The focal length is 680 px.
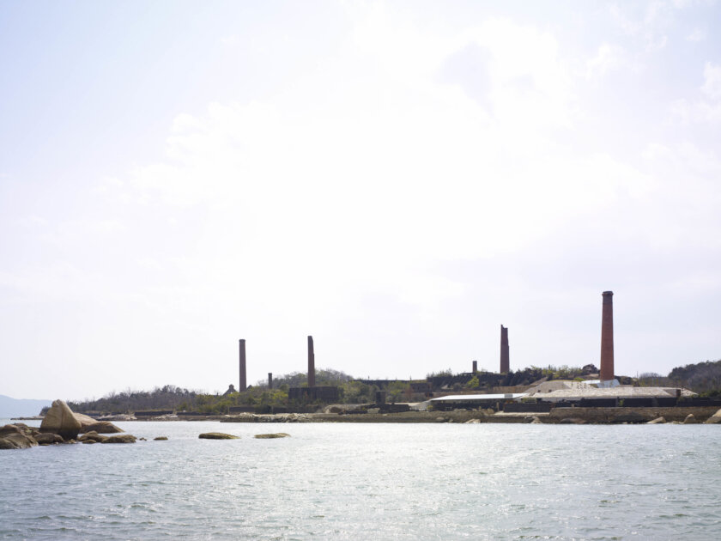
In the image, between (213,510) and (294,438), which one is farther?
(294,438)

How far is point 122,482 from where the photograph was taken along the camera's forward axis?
3644 cm

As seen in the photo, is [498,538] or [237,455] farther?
[237,455]

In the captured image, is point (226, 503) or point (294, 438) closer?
point (226, 503)

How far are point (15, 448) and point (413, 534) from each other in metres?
49.8

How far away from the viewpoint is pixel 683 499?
1096 inches

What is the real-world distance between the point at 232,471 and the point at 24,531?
61.0ft

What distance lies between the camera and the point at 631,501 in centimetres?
2741

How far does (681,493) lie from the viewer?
29.5m

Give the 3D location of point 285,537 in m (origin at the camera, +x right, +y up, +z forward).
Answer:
(-2.37, -8.39, 21.38)

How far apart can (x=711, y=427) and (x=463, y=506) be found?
60.4 metres

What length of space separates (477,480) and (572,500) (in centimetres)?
797

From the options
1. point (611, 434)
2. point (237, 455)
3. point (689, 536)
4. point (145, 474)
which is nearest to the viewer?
point (689, 536)

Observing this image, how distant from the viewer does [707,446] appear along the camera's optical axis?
50812 mm

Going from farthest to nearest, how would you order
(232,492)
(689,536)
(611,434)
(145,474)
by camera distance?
(611,434) → (145,474) → (232,492) → (689,536)

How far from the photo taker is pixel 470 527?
74.7ft

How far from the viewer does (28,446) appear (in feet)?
201

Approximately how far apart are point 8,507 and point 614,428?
2584 inches

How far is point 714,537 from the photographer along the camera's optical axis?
68.1 ft

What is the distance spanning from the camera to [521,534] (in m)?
21.5

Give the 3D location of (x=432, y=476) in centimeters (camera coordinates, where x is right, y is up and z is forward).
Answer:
(399, -1144, 3778)

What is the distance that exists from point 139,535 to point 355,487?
13.5m

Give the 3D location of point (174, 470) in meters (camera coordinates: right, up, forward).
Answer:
(-11.48, -12.32, 41.91)
